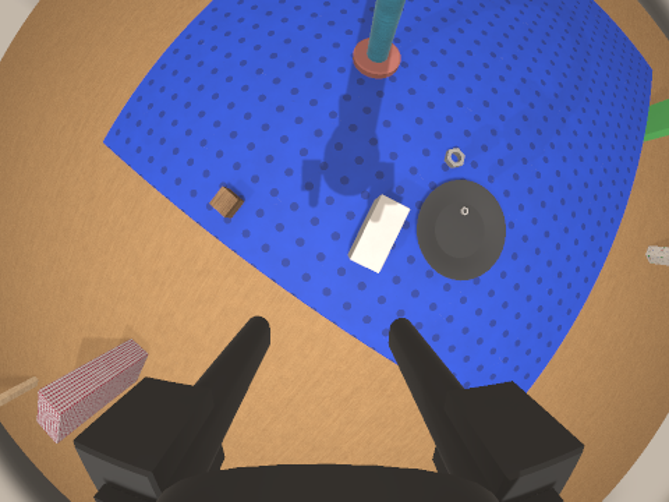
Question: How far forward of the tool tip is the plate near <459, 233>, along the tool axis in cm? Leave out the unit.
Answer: 34.4

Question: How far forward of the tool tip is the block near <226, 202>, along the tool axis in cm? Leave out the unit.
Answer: 31.7

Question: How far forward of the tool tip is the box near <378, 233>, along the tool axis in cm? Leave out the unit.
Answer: 26.4

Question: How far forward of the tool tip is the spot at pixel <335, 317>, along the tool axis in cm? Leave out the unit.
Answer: 34.8

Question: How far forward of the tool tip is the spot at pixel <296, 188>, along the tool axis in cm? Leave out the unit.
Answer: 35.4

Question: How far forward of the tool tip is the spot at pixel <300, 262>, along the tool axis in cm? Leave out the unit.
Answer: 35.1

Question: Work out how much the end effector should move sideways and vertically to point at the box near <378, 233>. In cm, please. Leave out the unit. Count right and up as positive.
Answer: [6.8, 4.9]

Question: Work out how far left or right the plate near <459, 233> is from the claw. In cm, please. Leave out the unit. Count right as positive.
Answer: 23.1

